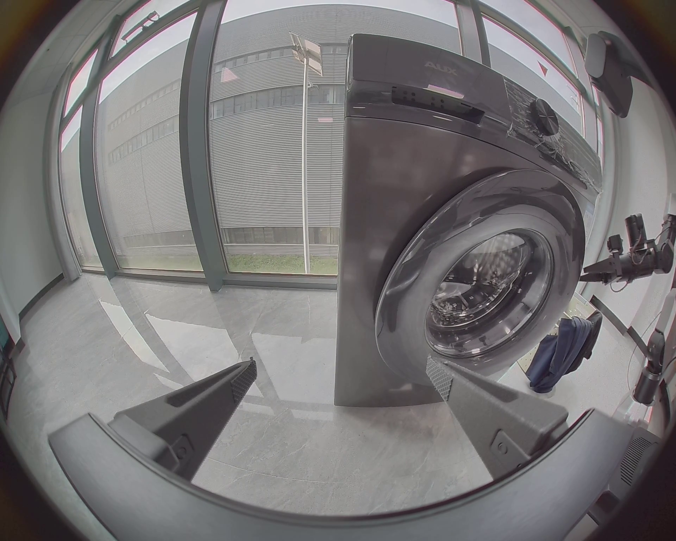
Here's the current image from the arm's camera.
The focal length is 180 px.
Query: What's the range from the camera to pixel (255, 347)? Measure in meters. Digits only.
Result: 0.712
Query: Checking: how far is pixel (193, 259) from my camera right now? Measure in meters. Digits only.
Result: 1.074
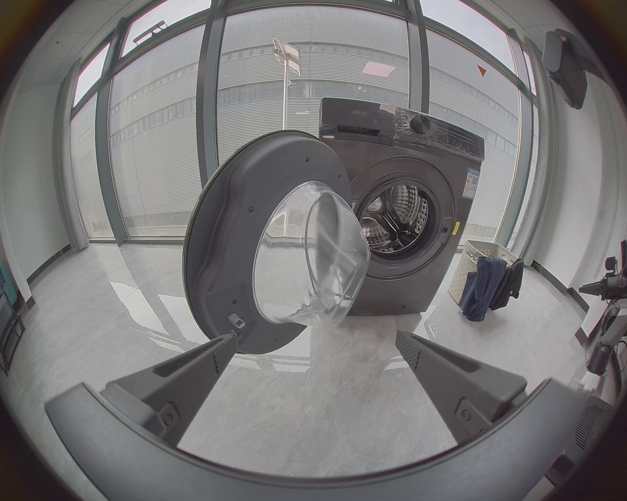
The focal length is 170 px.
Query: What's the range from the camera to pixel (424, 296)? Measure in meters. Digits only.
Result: 0.693
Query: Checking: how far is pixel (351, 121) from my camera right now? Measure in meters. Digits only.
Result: 0.388
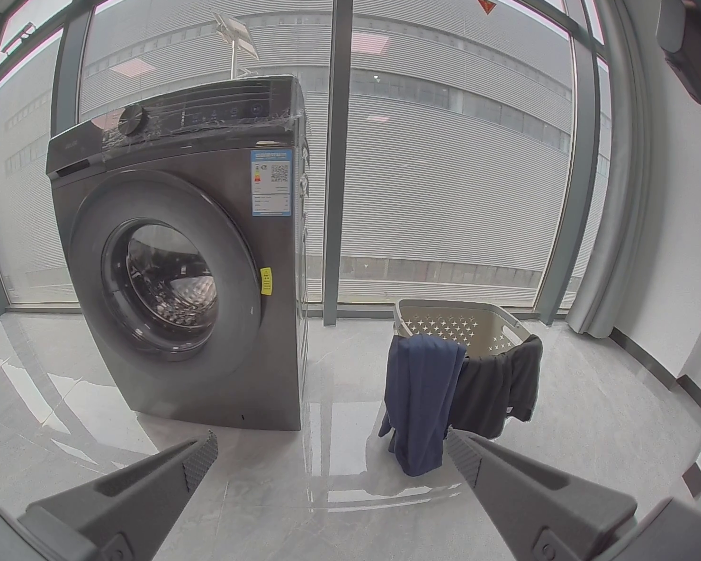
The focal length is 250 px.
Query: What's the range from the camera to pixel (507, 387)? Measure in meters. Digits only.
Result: 0.521
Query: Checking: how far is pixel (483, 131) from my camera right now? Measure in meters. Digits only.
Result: 1.126
